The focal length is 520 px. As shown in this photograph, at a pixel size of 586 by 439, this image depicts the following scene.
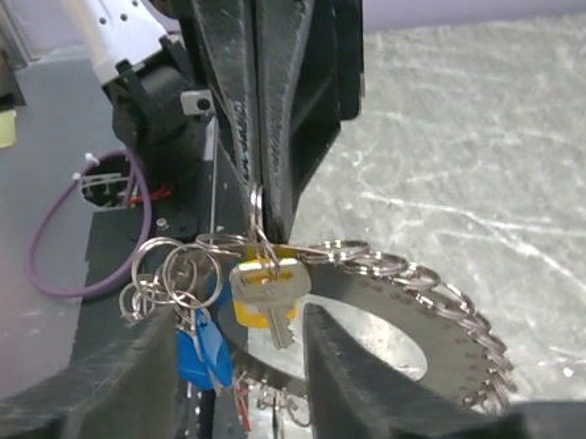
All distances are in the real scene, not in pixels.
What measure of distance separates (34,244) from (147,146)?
0.158m

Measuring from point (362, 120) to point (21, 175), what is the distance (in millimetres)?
405

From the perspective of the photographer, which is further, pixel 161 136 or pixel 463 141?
pixel 463 141

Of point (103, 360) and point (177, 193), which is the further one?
point (177, 193)

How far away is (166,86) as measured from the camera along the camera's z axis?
46.4 cm

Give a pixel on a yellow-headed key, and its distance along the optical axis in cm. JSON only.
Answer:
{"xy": [272, 294], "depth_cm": 16.9}

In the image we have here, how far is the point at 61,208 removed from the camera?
55.0 cm

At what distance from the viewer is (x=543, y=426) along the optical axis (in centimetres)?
3.4

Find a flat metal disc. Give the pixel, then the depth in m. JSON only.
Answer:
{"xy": [405, 313], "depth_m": 0.178}

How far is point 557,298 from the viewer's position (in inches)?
18.12

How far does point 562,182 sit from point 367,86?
0.835 feet

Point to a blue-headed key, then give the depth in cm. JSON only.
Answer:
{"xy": [203, 352], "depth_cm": 18.6}

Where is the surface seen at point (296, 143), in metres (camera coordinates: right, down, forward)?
(0.001, -0.028, 0.193)

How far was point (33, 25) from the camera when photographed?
2.379ft

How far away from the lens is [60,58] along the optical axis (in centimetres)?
74.5

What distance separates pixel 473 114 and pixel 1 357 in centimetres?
56.0

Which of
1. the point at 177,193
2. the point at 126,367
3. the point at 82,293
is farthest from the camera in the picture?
the point at 177,193

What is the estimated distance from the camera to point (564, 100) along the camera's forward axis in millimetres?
633

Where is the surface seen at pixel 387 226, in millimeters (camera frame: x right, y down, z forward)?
(92, 7, 521)

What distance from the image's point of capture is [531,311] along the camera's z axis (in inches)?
17.84
